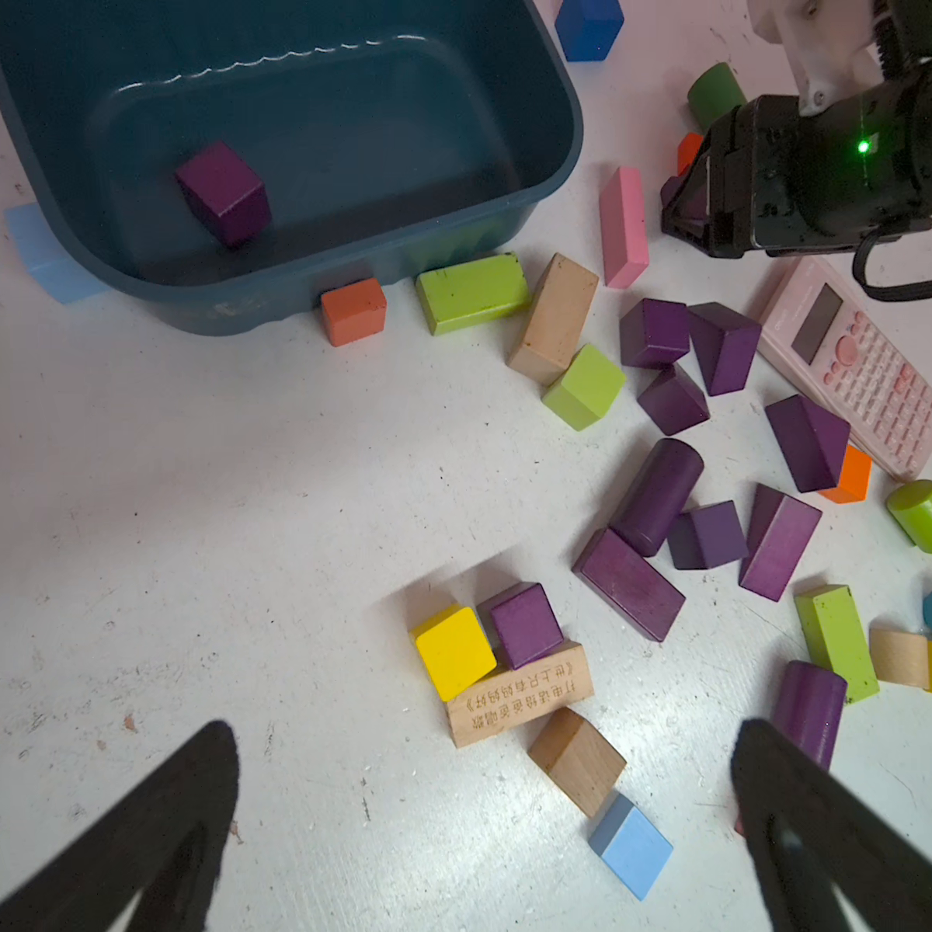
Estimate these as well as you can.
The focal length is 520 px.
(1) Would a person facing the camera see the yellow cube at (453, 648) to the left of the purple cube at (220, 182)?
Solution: yes
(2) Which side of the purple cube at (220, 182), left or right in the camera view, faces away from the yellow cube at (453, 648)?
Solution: left
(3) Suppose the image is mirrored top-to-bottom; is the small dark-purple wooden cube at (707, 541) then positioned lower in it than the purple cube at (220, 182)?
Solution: no
